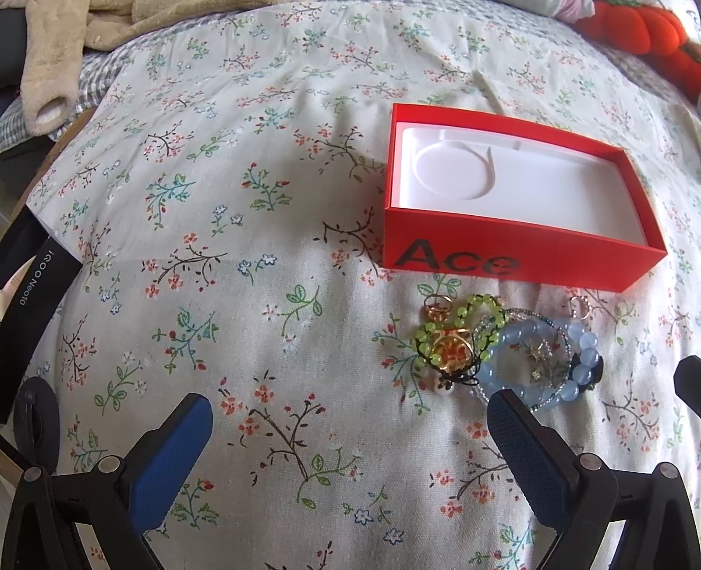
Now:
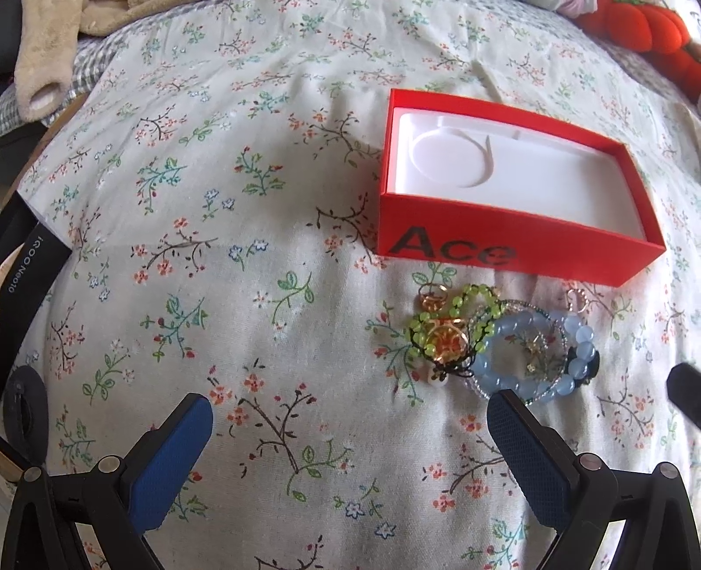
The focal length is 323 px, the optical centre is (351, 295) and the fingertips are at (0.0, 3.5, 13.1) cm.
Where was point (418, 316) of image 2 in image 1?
[424, 327]
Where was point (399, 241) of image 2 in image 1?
[404, 254]
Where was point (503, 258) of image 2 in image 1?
[507, 267]
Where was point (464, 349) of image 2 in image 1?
[469, 358]
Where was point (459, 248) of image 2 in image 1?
[463, 259]
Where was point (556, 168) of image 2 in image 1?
[557, 177]
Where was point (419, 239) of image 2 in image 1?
[423, 251]
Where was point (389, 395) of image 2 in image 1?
[397, 404]
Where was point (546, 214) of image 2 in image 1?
[548, 224]
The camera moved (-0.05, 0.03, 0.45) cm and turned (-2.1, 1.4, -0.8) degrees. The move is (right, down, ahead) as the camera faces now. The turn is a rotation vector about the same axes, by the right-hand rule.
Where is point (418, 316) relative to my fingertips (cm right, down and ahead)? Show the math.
Match in image 1: (424, 327)
Lens distortion: small
With the camera's turn undone = (424, 327) rotated by (2.1, -1.4, 0.8) degrees = (415, 316)
Parallax in x = 415 - 418 = -3 px, too small to triangulate
Estimated depth ≈ 17.4 cm
Right of the camera = (x - centre x) × depth / focal length = (418 - 351) × 17.4 / 323 = 3.6 cm
Down from the camera = (y - centre y) × depth / focal length = (316 - 295) × 17.4 / 323 = 1.1 cm
Offset = (right, down, depth) - fingertips = (3.6, 1.1, 17.4) - (0.0, 3.5, 13.1) = (3.6, -2.4, 4.3) cm
If I closed now, would that point be between the fingertips? no
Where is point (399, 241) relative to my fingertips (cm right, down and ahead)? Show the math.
Match in image 1: (404, 254)
Lens distortion: small
With the camera's turn undone = (404, 254) rotated by (2.1, -1.4, 0.8) degrees = (397, 243)
Parallax in x = 397 - 399 = -2 px, too small to triangulate
Estimated depth ≈ 17.3 cm
Right of the camera = (x - centre x) × depth / focal length = (399 - 351) × 17.3 / 323 = 2.6 cm
Down from the camera = (y - centre y) × depth / focal length = (241 - 295) × 17.3 / 323 = -2.9 cm
Offset = (right, down, depth) - fingertips = (2.6, -2.9, 17.3) - (0.0, 3.5, 13.1) = (2.6, -6.4, 4.2) cm
If I closed now, would that point be between the fingertips? no
